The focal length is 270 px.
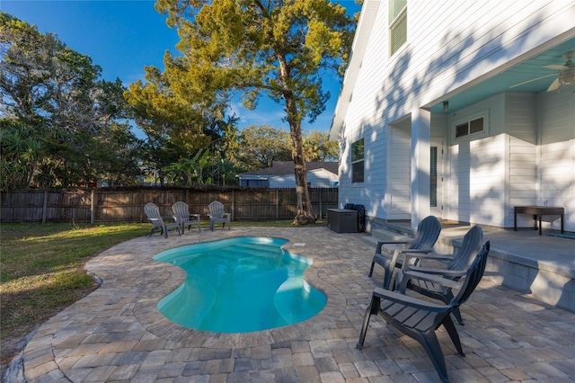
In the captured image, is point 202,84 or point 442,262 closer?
point 442,262

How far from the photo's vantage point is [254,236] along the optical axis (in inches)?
368

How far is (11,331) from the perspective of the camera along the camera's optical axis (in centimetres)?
293

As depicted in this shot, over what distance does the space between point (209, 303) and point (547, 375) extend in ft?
13.6

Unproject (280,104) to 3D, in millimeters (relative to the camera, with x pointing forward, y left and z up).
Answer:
(13125, 329, 4233)

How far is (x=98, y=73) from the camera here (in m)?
18.6

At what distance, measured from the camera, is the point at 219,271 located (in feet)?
20.8

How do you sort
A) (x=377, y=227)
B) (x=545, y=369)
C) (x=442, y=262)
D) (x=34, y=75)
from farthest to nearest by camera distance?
(x=34, y=75)
(x=377, y=227)
(x=442, y=262)
(x=545, y=369)

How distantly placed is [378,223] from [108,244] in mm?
8158

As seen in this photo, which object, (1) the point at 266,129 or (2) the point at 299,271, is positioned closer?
(2) the point at 299,271

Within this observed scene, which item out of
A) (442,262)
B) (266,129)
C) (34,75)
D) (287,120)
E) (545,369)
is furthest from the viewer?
(266,129)

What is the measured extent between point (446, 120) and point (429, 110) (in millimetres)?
2186

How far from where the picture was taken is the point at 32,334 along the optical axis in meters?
2.86

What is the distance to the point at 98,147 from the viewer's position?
16828 mm

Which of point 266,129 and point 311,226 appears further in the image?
point 266,129

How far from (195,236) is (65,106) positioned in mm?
15123

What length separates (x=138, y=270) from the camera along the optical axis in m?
5.22

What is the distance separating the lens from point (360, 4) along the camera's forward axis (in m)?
13.5

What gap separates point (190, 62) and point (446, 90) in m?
9.63

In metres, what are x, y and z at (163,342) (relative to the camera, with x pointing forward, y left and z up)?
(2.67, 1.24, -1.49)

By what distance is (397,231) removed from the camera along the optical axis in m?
7.18

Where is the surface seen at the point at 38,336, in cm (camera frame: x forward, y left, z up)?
(277, 257, -150)

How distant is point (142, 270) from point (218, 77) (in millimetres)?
7431
